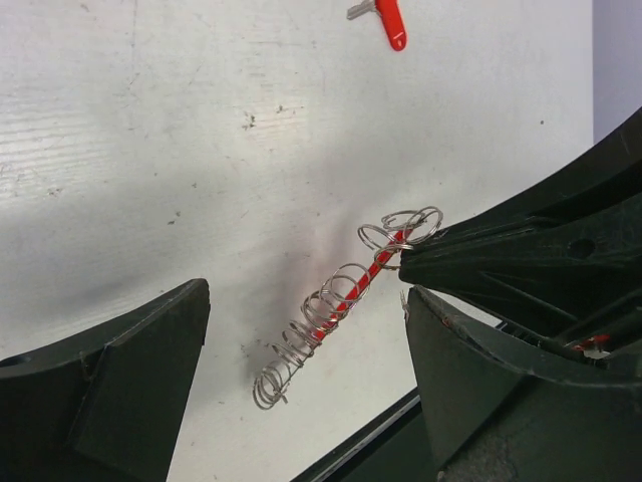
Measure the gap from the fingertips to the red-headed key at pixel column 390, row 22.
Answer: 10.7 inches.
